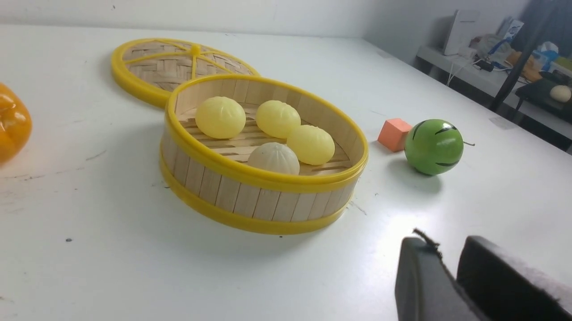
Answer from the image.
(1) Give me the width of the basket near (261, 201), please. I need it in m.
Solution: The breadth of the basket near (261, 201) is about 0.196 metres.
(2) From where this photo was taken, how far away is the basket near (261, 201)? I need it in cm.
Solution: The basket near (261, 201) lies at roughly 36.4 centimetres from the camera.
